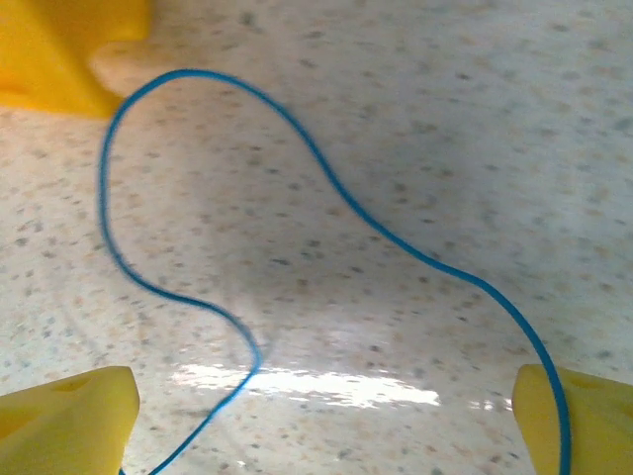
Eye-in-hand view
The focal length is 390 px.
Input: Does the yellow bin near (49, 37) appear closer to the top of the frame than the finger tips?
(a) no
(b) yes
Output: (b) yes
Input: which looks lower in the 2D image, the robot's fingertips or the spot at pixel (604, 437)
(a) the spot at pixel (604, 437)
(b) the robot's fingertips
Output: (a) the spot at pixel (604, 437)
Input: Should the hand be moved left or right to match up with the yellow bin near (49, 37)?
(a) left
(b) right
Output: (a) left
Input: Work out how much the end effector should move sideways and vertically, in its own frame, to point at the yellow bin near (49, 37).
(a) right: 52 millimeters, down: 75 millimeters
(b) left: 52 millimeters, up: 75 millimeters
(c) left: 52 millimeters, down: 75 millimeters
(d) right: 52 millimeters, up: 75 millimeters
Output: (b) left: 52 millimeters, up: 75 millimeters
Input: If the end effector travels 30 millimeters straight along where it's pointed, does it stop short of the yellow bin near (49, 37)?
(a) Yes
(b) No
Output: (b) No
